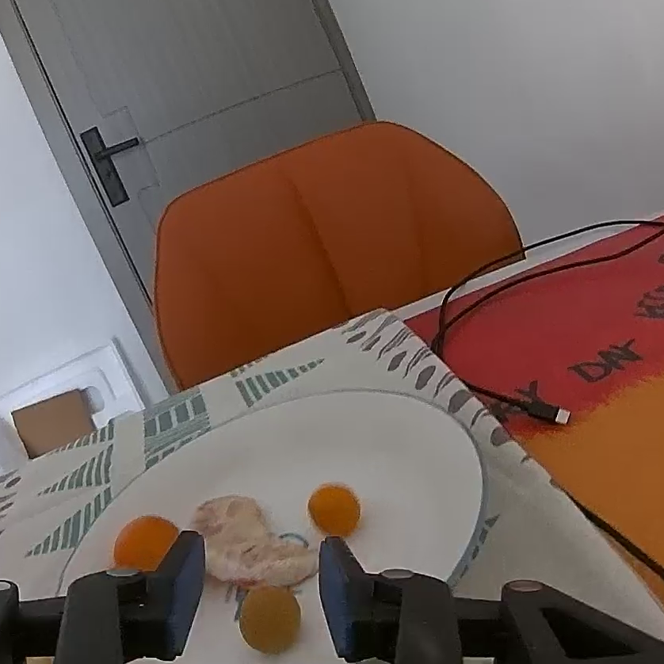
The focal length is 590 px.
1. will need to grip the small orange fruit at column 331, row 505, how wide is it
Say it as you would aloud.
Three centimetres.
2. In this image, is the small brownish round fruit at column 270, row 609 narrower than 4 centimetres?
Yes.
